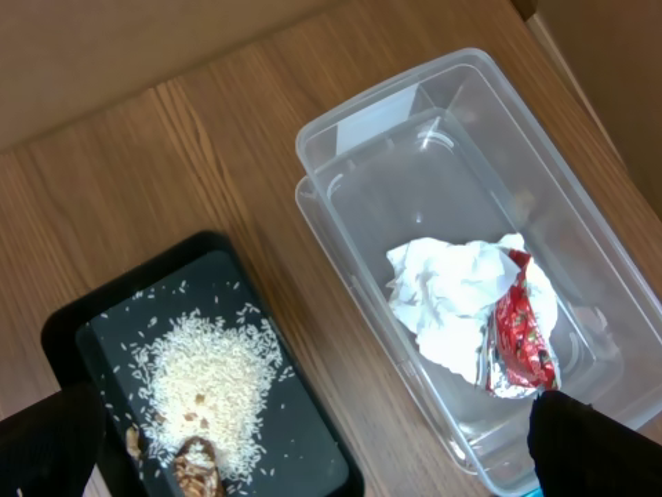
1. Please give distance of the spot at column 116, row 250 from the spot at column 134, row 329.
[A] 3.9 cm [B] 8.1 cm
B
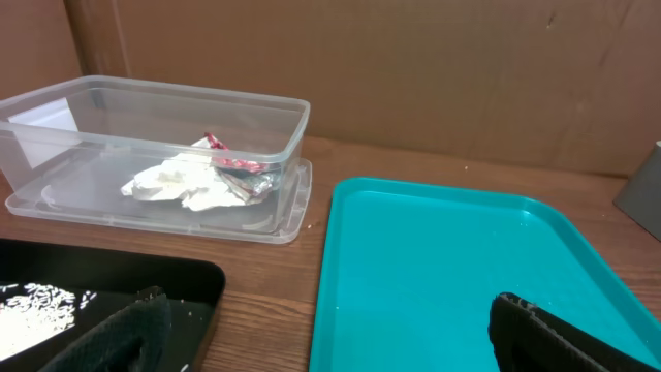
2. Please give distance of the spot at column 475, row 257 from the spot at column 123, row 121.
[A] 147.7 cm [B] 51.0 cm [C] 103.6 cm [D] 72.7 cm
B
